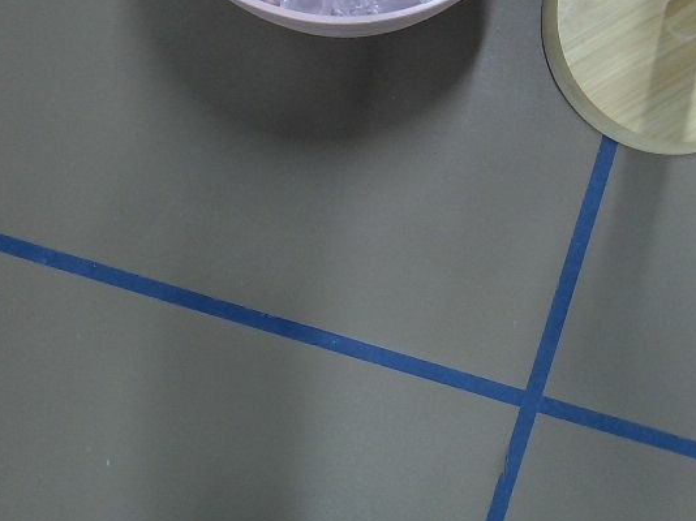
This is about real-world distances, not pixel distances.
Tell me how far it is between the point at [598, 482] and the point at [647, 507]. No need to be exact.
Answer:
Best guess: 3 centimeters.
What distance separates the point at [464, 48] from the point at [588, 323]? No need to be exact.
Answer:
Somewhere around 17 centimeters.
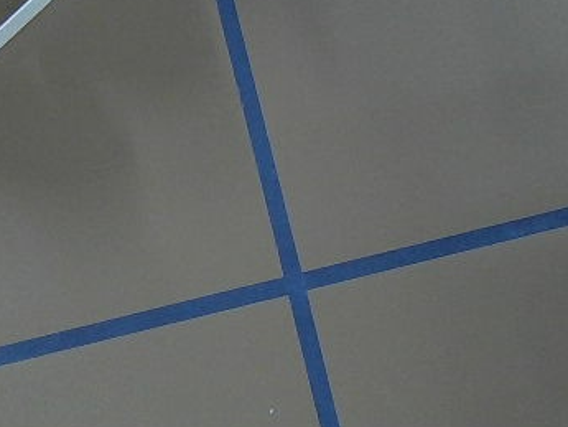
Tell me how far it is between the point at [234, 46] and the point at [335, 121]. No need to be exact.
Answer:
Best guess: 7 centimeters.
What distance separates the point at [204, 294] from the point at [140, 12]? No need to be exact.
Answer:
Somewhere around 16 centimeters.
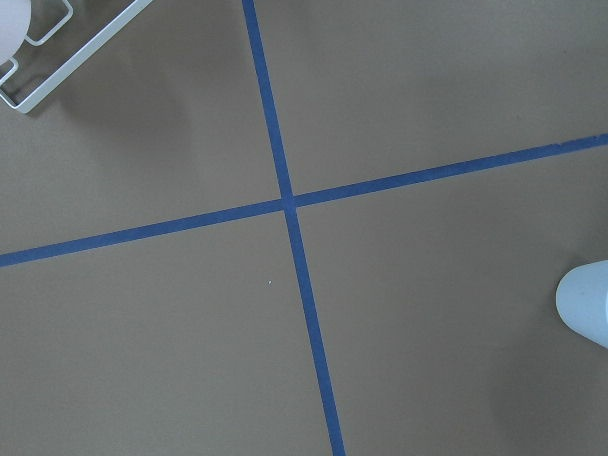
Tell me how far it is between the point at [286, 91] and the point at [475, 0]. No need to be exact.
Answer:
Best guess: 18 centimeters.
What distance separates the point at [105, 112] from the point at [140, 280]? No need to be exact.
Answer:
Somewhere around 15 centimeters.
